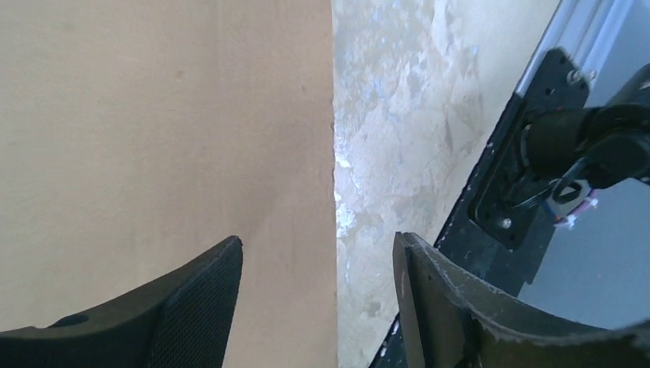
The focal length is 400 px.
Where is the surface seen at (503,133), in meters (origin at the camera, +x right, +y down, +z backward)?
(0.168, -0.047, -0.366)

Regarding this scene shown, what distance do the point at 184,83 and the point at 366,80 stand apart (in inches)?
6.10

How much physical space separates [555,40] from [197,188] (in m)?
0.386

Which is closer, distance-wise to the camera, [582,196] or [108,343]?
[108,343]

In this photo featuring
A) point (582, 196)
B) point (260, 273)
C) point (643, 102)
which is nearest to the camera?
point (260, 273)

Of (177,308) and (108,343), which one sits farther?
(177,308)

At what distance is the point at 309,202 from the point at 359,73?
0.433 ft

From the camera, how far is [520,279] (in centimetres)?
38.1

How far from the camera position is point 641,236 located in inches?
18.61

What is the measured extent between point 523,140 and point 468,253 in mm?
114

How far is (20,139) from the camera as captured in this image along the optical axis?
0.164 metres

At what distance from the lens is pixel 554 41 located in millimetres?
391

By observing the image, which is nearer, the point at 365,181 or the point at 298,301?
the point at 298,301

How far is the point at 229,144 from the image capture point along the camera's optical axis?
0.649 feet

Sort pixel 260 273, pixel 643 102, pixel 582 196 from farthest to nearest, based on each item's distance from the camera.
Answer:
pixel 582 196
pixel 643 102
pixel 260 273

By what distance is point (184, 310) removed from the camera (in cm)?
9.7

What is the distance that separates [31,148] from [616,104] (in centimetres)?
34.1

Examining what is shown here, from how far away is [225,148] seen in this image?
0.647ft

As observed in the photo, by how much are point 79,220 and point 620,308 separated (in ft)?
1.829

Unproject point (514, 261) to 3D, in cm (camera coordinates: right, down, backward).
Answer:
(18.1, 7.4, -37.5)

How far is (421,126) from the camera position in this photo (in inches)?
12.92

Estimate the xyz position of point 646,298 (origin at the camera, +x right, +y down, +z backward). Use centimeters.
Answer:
(40.9, 14.6, -48.8)

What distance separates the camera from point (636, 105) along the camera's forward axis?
0.252 m
